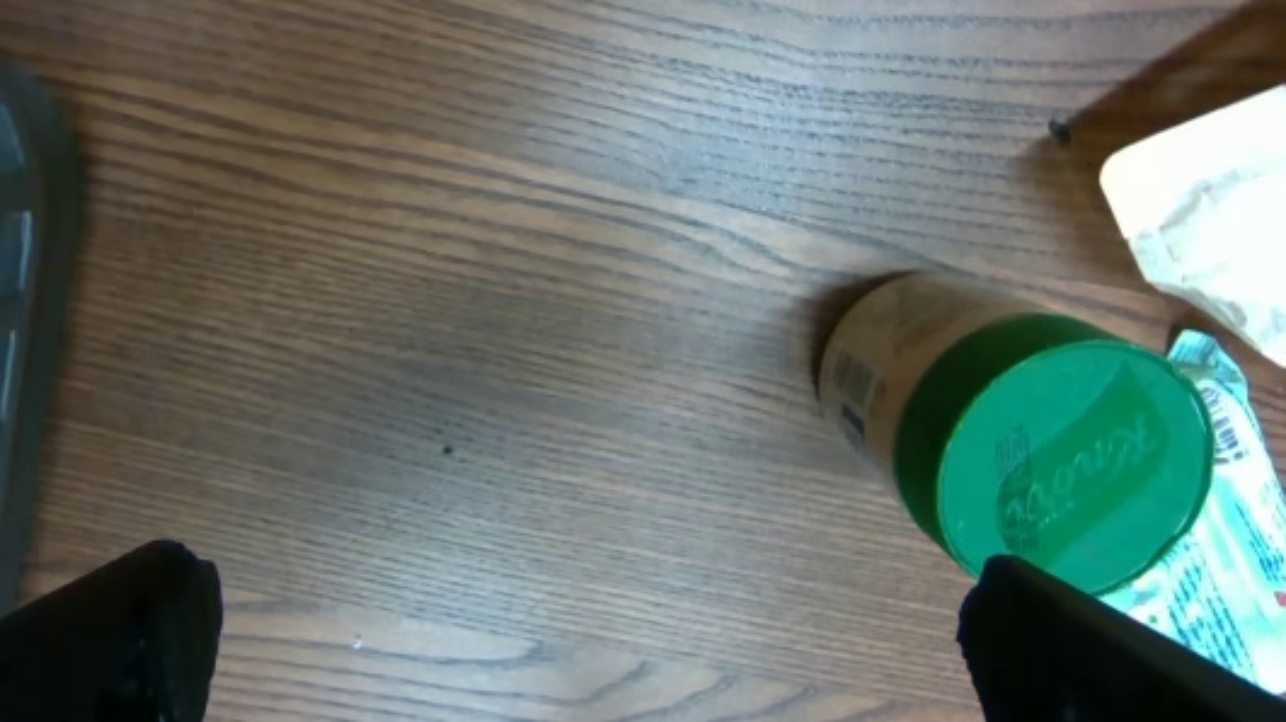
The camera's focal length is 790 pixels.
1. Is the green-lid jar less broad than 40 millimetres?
No
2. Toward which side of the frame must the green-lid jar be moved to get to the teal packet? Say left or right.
right
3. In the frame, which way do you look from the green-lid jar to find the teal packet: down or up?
down
